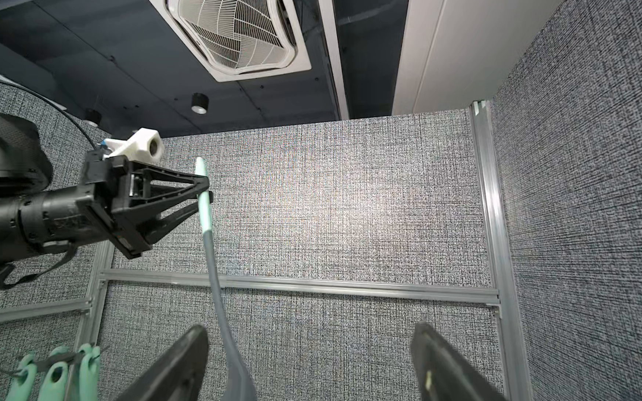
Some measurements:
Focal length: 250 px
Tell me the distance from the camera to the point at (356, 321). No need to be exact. Looking through the camera, the point at (356, 321) is about 25 inches away.
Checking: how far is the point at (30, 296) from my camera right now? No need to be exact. Looking through the camera, the point at (30, 296) is about 26 inches away.
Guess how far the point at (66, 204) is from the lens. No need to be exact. The depth of the point at (66, 204) is 8 inches.
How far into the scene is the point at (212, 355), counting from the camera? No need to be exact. The point at (212, 355) appears at a camera distance of 29 inches.
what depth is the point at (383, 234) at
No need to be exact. The range from the camera to the point at (383, 234) is 26 inches.
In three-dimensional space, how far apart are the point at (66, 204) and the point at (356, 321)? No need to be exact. The straight-line distance between the point at (66, 204) and the point at (356, 321) is 24 inches.
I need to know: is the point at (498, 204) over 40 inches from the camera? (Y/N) N.
